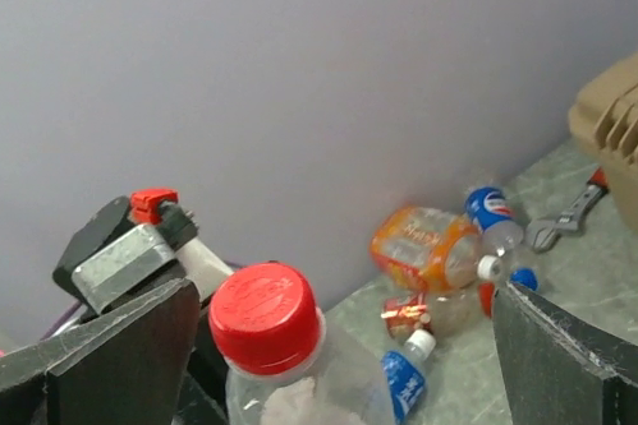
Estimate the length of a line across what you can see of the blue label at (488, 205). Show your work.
Actual span ≈ 5.5 cm
Edge pixels: (467, 215), (505, 199)
Span in the image = √((505 - 467)² + (215 - 199)²) = 41 px
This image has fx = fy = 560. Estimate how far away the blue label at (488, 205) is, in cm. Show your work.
Distance = focal length × actual span / span in the image = 560 × 5.5 / 41 = 75.1 cm
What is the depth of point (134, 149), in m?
0.671
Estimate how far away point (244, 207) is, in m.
0.748
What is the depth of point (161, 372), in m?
0.124
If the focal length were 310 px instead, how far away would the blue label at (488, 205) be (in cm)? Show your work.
Distance = focal length × actual span / span in the image = 310 × 5.5 / 41 = 41.6 cm
